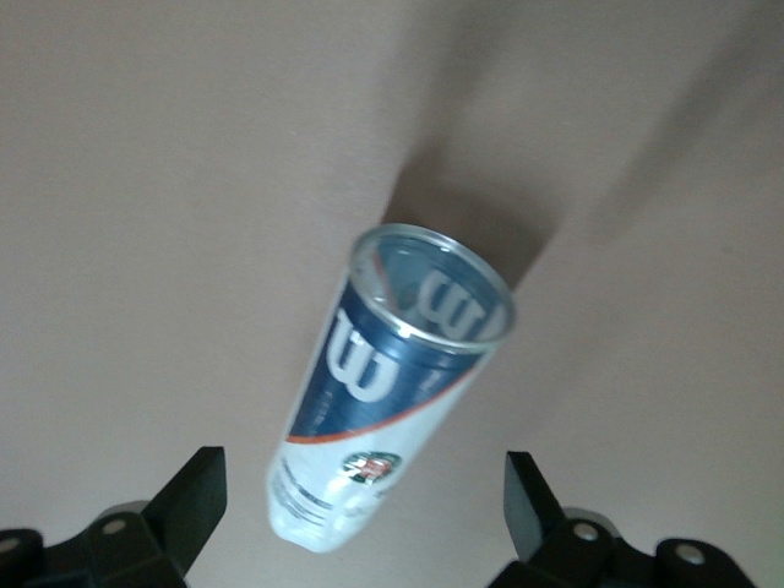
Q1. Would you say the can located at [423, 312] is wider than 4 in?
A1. No.

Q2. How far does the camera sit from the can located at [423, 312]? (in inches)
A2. Around 9.3 in.

